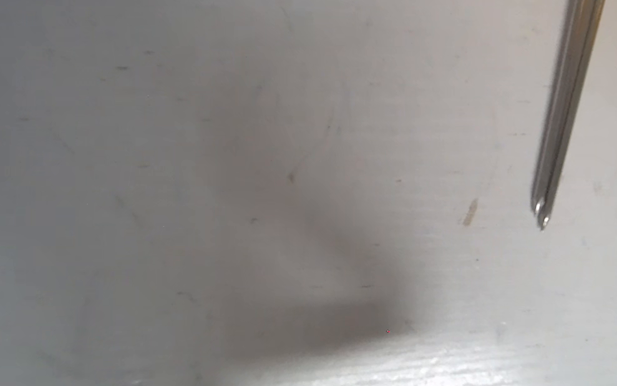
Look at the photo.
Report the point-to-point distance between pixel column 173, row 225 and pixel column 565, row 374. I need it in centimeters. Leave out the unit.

12.7

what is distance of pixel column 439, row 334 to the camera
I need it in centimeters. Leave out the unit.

11.7

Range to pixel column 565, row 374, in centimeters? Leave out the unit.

12.2

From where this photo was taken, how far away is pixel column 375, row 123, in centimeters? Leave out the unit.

11.1

